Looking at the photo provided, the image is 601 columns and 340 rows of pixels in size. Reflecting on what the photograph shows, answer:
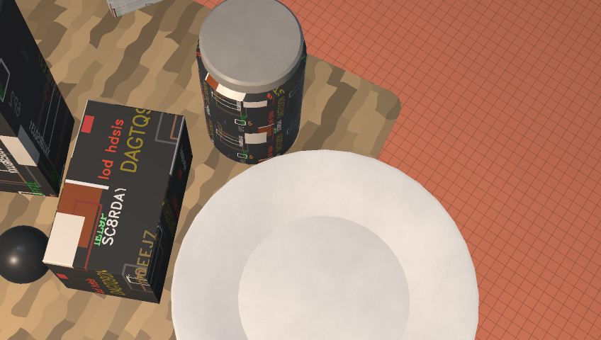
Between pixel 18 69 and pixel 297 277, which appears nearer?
pixel 18 69

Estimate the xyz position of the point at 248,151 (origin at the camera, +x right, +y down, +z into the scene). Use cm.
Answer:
(-4.0, -1.4, 66.0)

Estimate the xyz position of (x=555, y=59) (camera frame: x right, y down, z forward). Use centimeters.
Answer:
(21.7, -9.4, 74.0)

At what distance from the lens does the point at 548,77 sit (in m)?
0.734

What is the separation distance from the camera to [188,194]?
0.682 metres

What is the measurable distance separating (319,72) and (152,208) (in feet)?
0.677

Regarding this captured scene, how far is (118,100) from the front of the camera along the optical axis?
0.708m

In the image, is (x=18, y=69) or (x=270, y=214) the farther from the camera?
(x=270, y=214)

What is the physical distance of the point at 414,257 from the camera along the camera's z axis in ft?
2.175

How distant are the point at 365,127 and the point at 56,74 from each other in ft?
0.843

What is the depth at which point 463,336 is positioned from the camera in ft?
2.070

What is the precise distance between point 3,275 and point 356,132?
29.2cm

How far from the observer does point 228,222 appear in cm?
66.0

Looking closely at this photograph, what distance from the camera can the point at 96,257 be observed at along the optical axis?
579 mm

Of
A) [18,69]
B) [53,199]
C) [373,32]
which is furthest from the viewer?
[373,32]

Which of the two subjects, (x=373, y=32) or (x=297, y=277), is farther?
(x=373, y=32)

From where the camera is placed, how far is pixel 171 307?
628 mm

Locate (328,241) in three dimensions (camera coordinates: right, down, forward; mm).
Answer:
(22, 55, 669)

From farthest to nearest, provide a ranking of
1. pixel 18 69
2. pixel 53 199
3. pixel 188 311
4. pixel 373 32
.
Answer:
pixel 373 32, pixel 53 199, pixel 188 311, pixel 18 69

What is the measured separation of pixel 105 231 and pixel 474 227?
0.937 ft

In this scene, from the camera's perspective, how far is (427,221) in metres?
0.664

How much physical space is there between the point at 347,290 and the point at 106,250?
0.185 metres

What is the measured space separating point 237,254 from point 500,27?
0.302 metres
